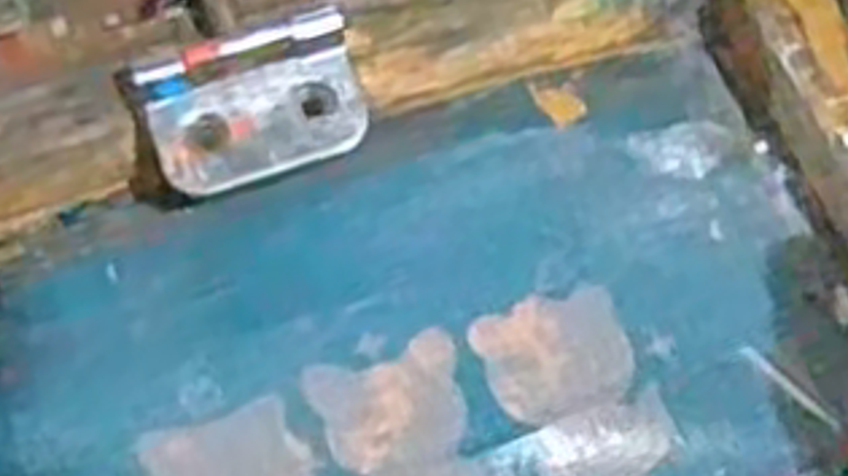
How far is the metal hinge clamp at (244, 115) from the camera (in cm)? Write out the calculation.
Edge pixels: (142, 140), (357, 72)
True span ≈ 6.4 cm
Span in the image = √((357 - 142)² + (140 - 72)²) = 225 px
Focal length ≈ 1740 px
Distance = focal length × true span / span in the image = 1740 × 6.4 / 225 = 49.5 cm
